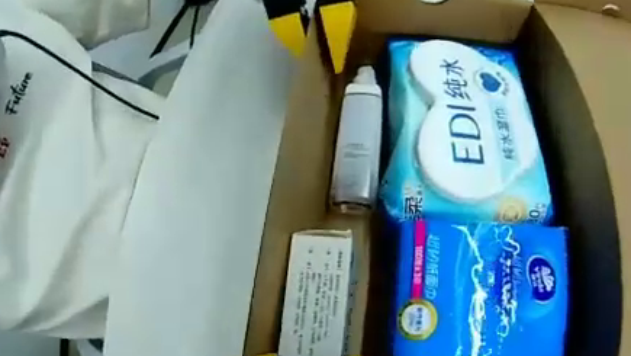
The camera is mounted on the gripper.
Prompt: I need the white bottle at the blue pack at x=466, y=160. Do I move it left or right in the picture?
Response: right

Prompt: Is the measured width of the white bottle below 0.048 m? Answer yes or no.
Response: Yes.

